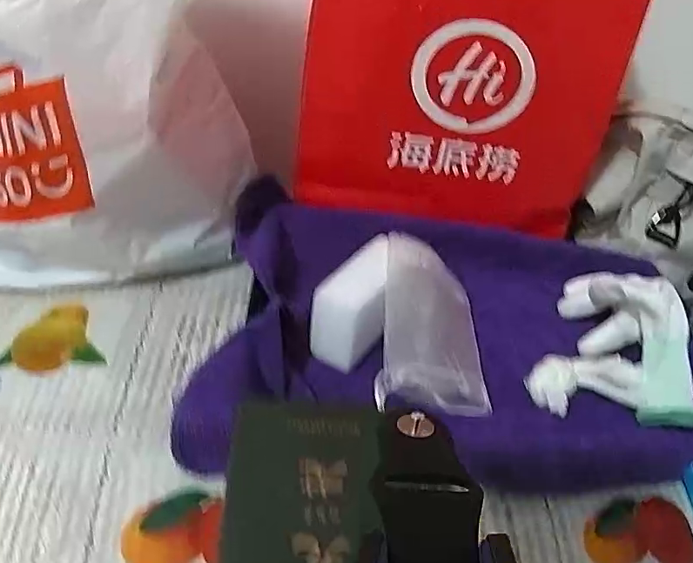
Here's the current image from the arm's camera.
(1) How far away from the viewer does the bed at <33, 506> sit, in centimeters?
Solution: 23.3 cm
(2) Relative to the black strap at <429, 506>, how far back does the surface at <635, 137> sit, in centimeters?
Solution: 28.6 cm
(3) Estimate how far from the lens the surface at <221, 480> is. Answer in centimeters.
Solution: 25.9 cm
(4) For this image, determine the depth of the surface at <419, 435>. Answer in centimeters.
Solution: 13.4 cm
(5) What distance separates the surface at <164, 184> from the camera, in centimeters?
Solution: 32.0 cm
(6) how far apart the bed at <33, 506> and the black strap at <429, 506>
Answer in centimeters.
Solution: 23.3 cm
